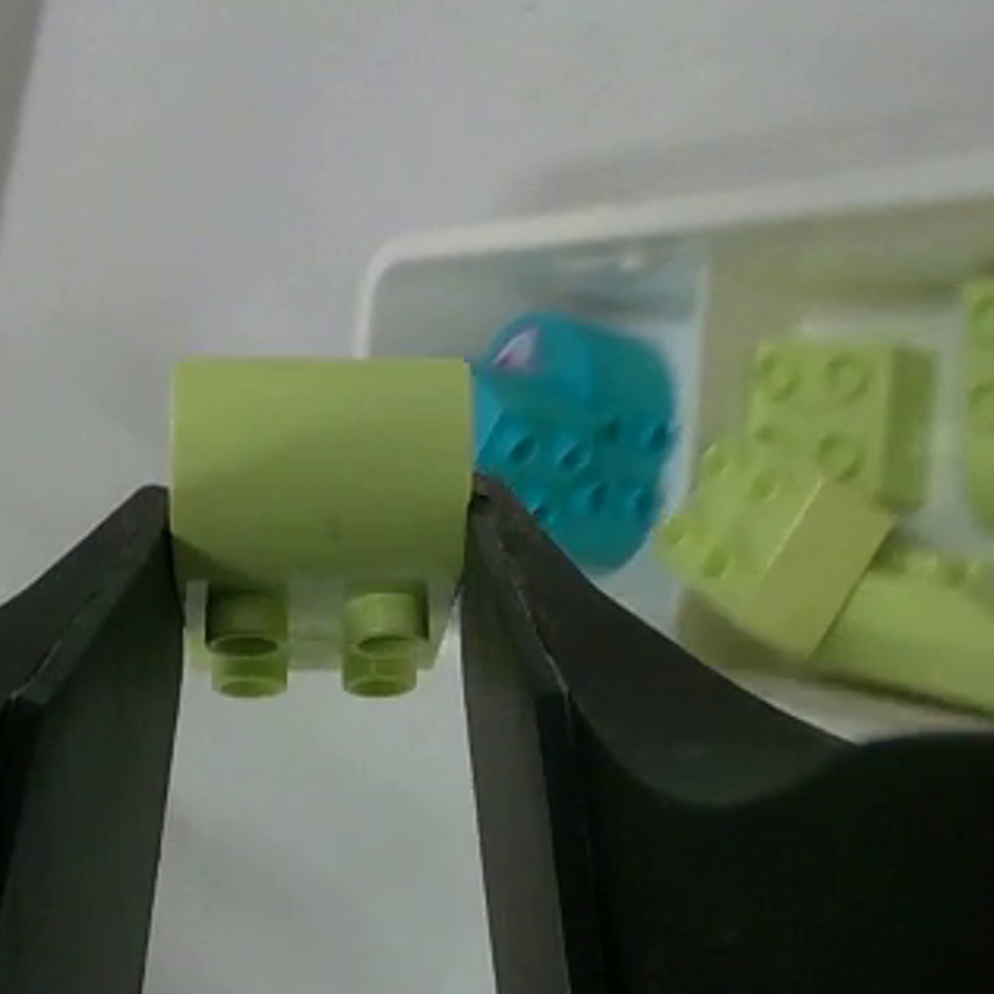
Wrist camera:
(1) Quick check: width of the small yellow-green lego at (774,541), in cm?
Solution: ~3.3 cm
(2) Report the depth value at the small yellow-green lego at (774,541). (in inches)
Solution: ~8.7 in
